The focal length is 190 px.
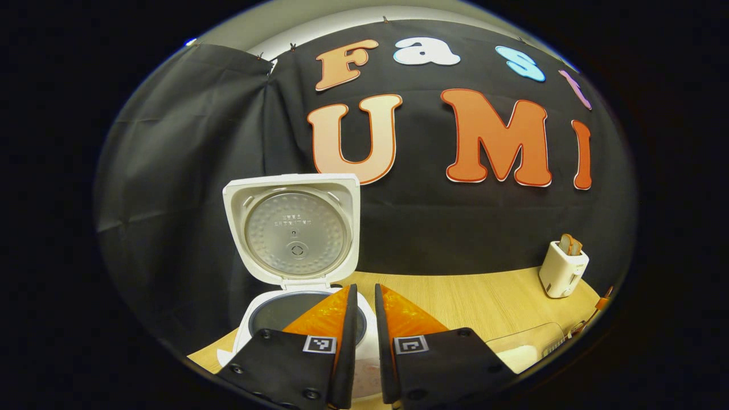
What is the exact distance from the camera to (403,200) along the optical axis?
0.522 meters

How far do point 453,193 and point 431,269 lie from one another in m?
0.321

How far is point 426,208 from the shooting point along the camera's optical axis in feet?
1.676

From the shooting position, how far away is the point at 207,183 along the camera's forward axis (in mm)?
497

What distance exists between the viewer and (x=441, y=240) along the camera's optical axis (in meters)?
0.537

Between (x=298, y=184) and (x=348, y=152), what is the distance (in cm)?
31.2

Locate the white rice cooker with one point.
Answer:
(244, 327)

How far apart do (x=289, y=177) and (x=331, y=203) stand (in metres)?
0.088

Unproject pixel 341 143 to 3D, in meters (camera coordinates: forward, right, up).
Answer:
(0.558, -0.068, 0.234)

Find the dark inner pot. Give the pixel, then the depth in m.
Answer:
(273,311), 0.271 m

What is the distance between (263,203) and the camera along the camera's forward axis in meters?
0.290

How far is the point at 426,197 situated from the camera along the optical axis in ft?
1.636

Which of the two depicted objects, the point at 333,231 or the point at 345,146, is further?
the point at 345,146

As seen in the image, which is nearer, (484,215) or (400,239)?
(484,215)

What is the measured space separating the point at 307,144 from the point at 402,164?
39.9cm

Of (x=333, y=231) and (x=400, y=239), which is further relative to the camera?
(x=400, y=239)

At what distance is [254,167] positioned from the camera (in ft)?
2.285

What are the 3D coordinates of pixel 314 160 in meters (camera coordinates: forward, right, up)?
(0.623, -0.175, 0.188)

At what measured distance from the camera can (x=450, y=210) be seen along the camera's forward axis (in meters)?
0.494
